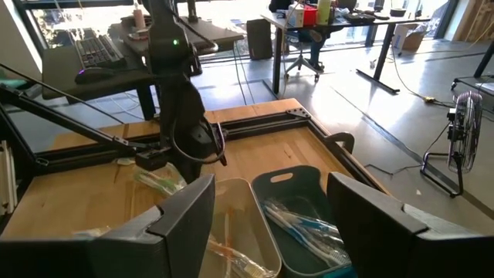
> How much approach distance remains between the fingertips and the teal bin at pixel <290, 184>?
about 0.348 m
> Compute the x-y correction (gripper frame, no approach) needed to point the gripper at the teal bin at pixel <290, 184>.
0.067 m to the right and 0.212 m down
